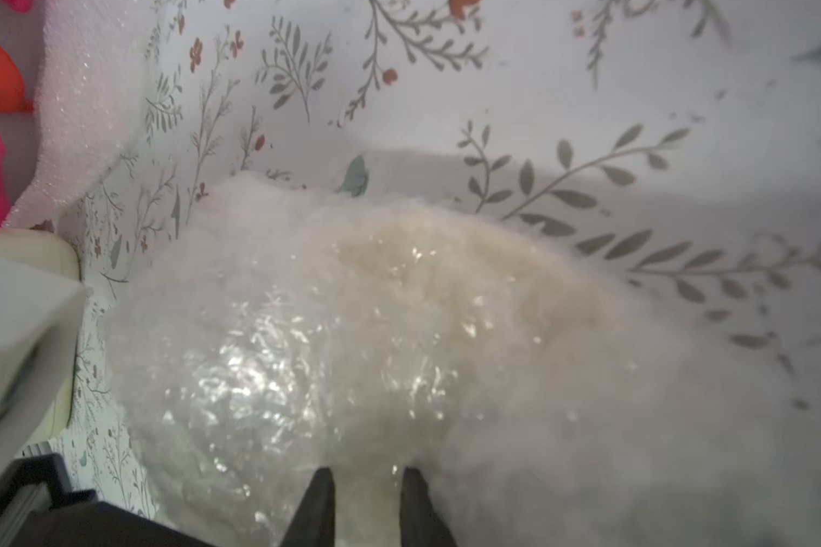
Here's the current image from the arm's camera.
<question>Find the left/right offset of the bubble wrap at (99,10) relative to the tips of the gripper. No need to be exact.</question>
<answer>Left: 23 centimetres</answer>
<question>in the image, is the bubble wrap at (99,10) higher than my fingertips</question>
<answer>Yes</answer>
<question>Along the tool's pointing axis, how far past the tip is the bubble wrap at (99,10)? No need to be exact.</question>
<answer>About 30 centimetres</answer>
